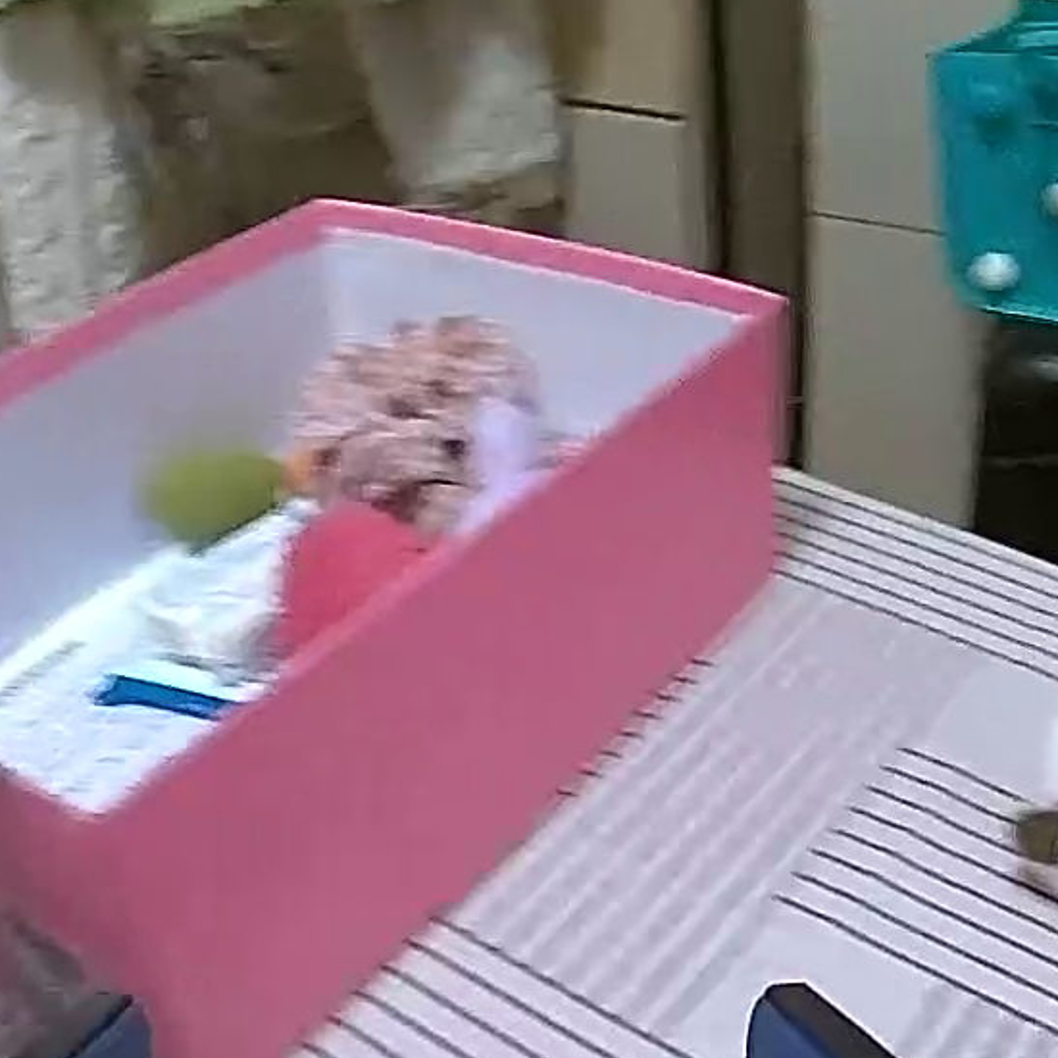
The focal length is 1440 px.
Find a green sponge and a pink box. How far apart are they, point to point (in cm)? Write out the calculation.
Green sponge: pixel (201, 497), depth ≈ 50.6 cm
Pink box: pixel (351, 801), depth ≈ 33.1 cm
Difference across the image ≈ 11.6 cm
Depth difference = 50.6 - 33.1 = 17.5 cm
Total distance = sqrt(difference across the image^2 + depth difference^2) = sqrt(11.6^2 + 17.5^2) = 21.0 cm
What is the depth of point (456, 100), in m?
1.266
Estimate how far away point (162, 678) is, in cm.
45.1
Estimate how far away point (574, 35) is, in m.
1.266
